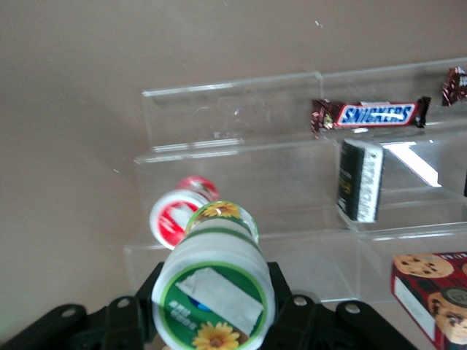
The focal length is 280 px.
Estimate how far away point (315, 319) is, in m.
0.10
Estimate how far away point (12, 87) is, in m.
0.39
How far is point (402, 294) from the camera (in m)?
0.25
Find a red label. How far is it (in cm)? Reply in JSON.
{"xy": [178, 217], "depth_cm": 24.7}
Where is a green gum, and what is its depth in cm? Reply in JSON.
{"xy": [216, 284], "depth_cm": 11.4}
